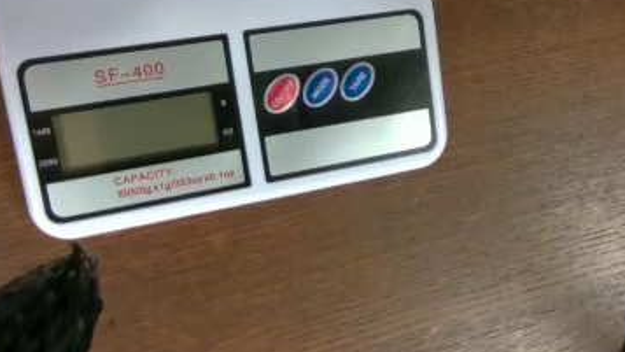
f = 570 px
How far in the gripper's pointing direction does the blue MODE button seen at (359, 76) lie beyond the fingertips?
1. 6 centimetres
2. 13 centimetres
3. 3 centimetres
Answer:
2. 13 centimetres
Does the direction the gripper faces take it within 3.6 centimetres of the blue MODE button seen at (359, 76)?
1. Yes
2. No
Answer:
1. Yes
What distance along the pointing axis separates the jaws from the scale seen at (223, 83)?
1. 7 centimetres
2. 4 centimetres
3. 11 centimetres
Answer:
3. 11 centimetres
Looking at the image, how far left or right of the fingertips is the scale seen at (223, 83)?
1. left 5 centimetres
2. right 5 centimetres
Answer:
1. left 5 centimetres
